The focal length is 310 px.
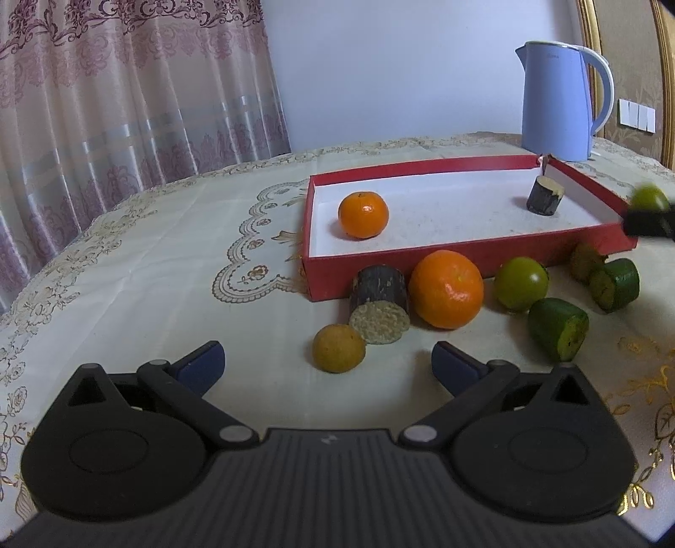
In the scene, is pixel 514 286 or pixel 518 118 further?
pixel 518 118

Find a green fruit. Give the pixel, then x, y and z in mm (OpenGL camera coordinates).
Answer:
(521, 283), at (112, -10, -159)

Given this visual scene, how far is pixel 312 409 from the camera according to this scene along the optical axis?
0.140m

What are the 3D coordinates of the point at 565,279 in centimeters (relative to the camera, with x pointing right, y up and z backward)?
(17.3, -0.9, -18.4)

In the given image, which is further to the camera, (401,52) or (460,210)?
(401,52)

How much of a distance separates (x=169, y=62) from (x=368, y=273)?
0.972m

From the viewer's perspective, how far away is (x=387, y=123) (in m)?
1.115

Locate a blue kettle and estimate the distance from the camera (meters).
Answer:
(557, 101), 0.393 meters

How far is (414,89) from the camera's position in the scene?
1.003 metres

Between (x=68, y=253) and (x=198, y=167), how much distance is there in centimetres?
60.3

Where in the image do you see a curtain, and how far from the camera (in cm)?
(106, 93), 58.5 cm

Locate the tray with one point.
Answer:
(310, 236)

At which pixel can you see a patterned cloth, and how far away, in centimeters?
(148, 261), 30.7 centimeters

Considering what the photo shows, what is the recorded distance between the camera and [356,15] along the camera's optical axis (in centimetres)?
89.5

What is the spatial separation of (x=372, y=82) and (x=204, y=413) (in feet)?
4.061

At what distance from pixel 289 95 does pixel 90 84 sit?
823 millimetres

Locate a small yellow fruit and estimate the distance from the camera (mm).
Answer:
(338, 348), 149 mm

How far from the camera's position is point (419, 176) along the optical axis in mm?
344

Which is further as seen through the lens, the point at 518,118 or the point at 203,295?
the point at 518,118

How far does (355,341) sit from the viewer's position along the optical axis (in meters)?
0.153

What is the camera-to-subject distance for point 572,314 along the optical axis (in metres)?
0.122

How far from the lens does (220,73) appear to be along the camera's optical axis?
3.204ft

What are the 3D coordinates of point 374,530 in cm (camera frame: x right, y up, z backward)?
(0.7, -4.0, -3.5)
